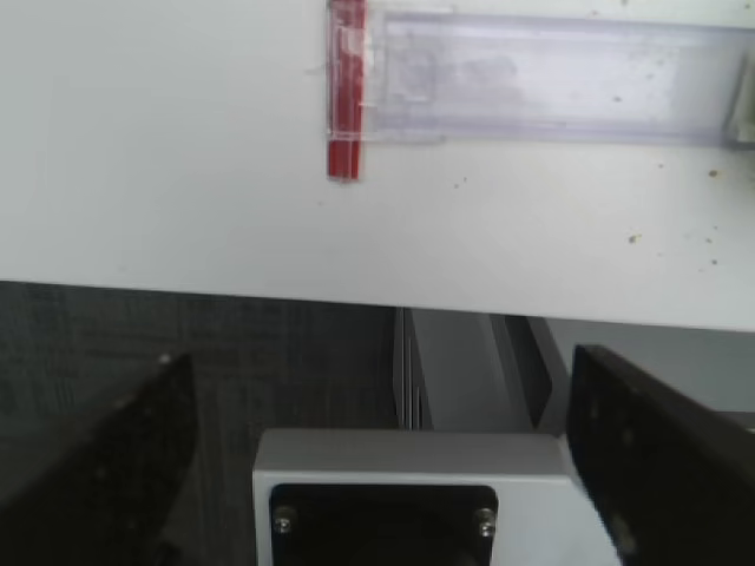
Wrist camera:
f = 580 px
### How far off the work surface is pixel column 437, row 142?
Measured up from the work surface, pixel column 437, row 142 is at 0.0 in.

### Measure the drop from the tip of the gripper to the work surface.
To bring its tips level with the work surface, the hand must descend 3.4 in.

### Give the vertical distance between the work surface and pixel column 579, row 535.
Measured up from the work surface, pixel column 579, row 535 is at 1.0 in.

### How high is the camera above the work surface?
The lens's height over the work surface is 7.3 in.

